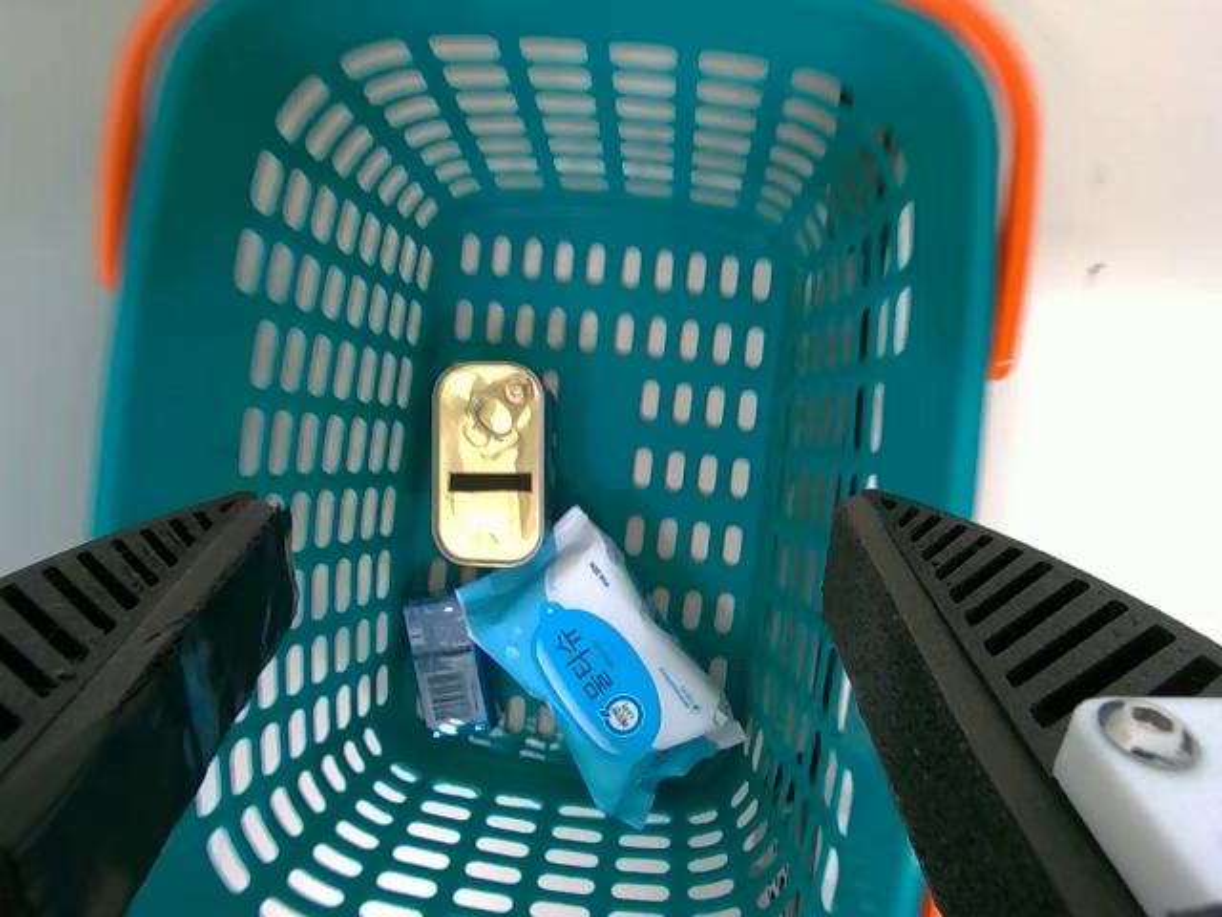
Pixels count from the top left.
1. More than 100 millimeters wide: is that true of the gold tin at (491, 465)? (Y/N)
N
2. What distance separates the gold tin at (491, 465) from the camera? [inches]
14.8
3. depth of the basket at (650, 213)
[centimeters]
41.2
